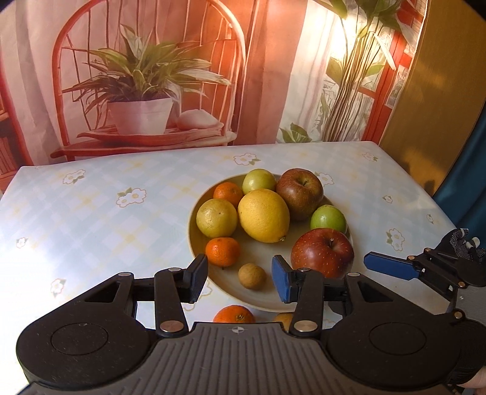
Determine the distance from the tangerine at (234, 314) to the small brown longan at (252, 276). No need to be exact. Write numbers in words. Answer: Four centimetres
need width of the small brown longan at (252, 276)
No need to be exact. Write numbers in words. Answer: Three centimetres
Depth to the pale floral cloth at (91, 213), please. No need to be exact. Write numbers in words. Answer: Twenty-seven centimetres
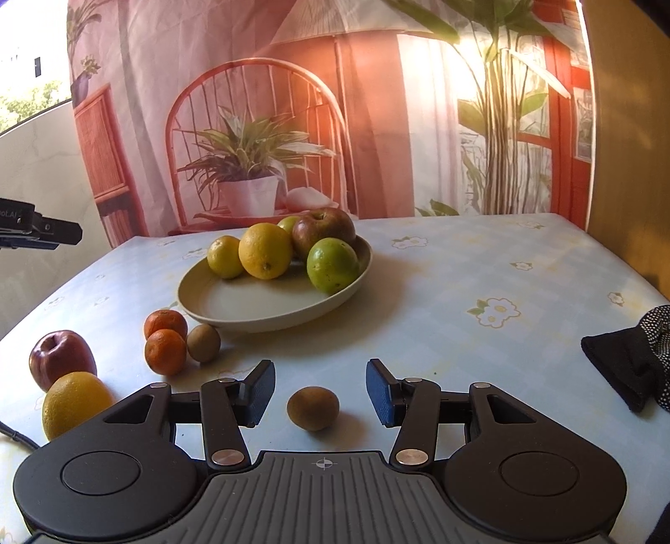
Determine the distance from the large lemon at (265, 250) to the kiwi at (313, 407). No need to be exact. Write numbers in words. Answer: Seventeen centimetres
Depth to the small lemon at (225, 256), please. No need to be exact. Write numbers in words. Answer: Thirty-two centimetres
